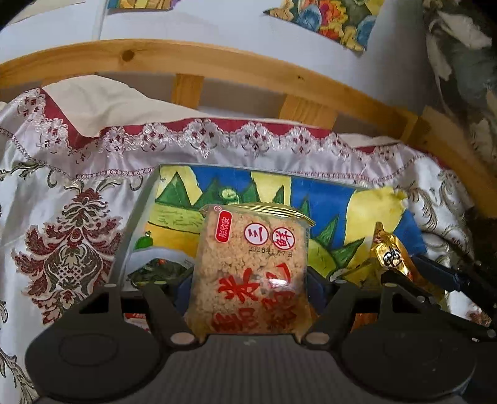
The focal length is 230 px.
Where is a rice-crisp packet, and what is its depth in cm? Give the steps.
Location: (249, 272)
Edge pixels: (193, 271), (305, 272)
Size in the image = √((305 - 193)² + (272 - 271)²) = 112 px
Real size ≈ 6.6 cm
Distance from the camera = focal length × real size / size in the image = 230 × 6.6 / 112 = 13.6 cm
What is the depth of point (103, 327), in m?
0.056
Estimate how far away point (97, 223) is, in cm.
22.1
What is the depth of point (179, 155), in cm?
28.1
